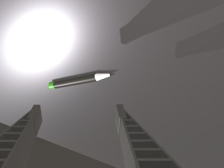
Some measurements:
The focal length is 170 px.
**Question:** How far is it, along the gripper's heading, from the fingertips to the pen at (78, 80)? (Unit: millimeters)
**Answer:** about 71mm

